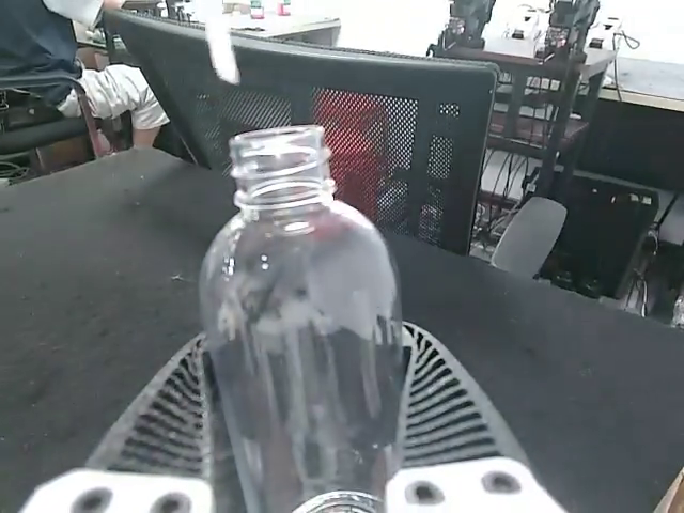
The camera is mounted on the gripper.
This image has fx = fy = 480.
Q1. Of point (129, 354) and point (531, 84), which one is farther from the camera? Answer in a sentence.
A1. Point (531, 84) is the farther one.

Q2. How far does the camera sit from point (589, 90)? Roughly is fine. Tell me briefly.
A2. Maybe 52 in.

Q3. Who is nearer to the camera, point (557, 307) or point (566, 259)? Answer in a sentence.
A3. Point (557, 307) is nearer.

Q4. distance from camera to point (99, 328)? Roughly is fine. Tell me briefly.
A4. 16 in, roughly.

